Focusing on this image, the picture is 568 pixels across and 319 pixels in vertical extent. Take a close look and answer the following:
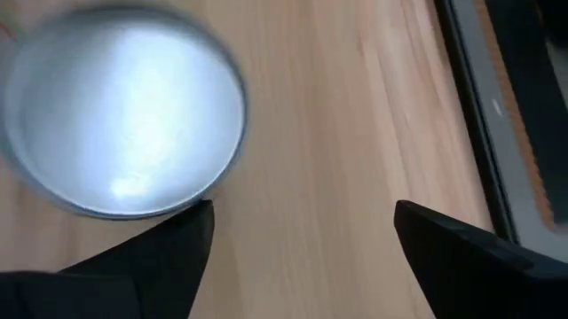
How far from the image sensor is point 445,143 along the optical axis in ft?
1.389

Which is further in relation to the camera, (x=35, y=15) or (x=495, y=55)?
(x=495, y=55)

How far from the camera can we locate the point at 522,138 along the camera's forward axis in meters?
0.445

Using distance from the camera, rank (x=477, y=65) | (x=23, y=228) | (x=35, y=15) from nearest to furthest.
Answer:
(x=23, y=228)
(x=35, y=15)
(x=477, y=65)

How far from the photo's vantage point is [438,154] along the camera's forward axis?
16.38 inches

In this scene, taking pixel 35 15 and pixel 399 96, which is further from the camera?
pixel 399 96

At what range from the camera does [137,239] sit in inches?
2.79

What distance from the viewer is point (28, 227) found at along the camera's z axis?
266 mm

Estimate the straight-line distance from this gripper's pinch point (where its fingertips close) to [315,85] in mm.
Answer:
298

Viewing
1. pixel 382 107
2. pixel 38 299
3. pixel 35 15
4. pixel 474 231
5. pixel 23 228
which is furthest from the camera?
pixel 382 107

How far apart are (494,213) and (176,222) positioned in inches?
18.93

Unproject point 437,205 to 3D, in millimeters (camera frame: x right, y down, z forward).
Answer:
(217, 60, 398)

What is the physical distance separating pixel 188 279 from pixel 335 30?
0.405m

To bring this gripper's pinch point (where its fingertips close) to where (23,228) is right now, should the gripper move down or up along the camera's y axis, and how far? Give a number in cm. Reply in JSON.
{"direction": "down", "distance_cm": 4.3}

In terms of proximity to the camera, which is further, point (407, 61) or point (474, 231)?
point (407, 61)

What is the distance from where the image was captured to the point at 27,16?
301mm

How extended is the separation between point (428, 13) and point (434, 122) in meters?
0.188

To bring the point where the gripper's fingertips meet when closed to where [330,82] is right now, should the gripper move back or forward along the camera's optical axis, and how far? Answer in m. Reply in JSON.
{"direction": "forward", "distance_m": 0.279}

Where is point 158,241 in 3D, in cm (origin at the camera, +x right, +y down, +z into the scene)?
(-3.1, 2.0, 7.3)

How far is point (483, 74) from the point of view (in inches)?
17.63

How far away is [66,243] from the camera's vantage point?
10.67 inches

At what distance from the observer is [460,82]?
44.5 centimetres

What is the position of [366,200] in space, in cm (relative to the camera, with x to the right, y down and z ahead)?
(10.8, 4.9, 36.8)

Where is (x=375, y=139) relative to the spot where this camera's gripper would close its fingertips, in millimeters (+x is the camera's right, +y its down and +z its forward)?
(117, -49, 281)

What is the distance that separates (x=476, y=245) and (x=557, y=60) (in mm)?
640

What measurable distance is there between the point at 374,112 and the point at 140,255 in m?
0.382
